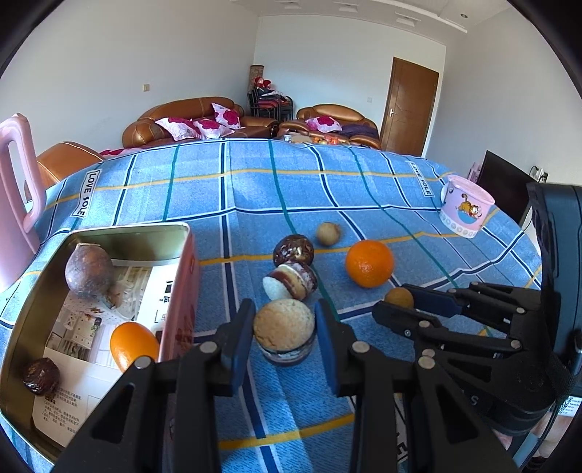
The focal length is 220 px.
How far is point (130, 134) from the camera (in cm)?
163.9
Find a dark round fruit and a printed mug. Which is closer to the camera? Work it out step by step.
Dark round fruit: pixel (294, 247), depth ≈ 18.3 cm
Printed mug: pixel (467, 202), depth ≈ 26.8 cm
Compare the depths: 18.3 < 26.8
Closer: dark round fruit
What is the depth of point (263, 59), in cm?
311.9
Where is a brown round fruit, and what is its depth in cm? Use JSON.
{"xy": [399, 296], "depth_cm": 15.1}
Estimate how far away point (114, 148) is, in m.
1.654
